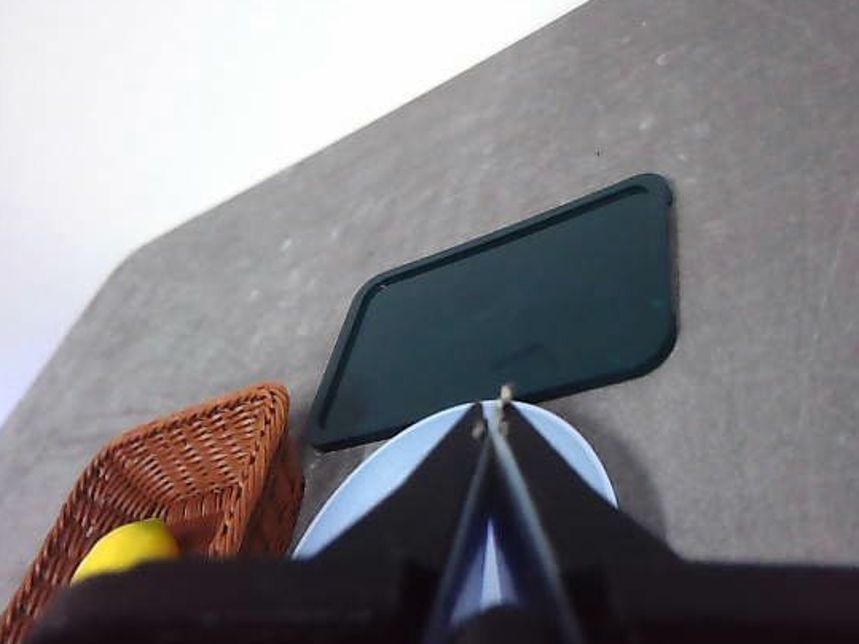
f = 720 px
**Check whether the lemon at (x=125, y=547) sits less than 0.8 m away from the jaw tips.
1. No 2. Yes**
2. Yes

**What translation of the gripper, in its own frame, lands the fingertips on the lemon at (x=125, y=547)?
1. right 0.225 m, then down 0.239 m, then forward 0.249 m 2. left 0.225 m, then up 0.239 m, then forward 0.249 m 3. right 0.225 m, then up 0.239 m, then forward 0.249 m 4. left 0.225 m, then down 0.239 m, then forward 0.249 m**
4. left 0.225 m, then down 0.239 m, then forward 0.249 m

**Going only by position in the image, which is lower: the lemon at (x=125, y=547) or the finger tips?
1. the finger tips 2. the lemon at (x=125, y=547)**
2. the lemon at (x=125, y=547)

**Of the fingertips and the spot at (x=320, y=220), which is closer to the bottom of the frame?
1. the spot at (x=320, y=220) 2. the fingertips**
2. the fingertips

